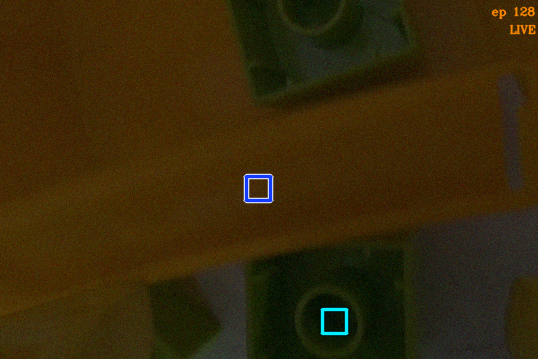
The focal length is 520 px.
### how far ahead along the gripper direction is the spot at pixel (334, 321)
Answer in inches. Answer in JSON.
{"value_in": 0.3}

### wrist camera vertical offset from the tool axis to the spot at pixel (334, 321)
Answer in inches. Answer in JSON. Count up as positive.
{"up_in": -0.5}

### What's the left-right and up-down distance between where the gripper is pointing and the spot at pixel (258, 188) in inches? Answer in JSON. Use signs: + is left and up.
{"left_in": 0.4, "up_in": 1.0}

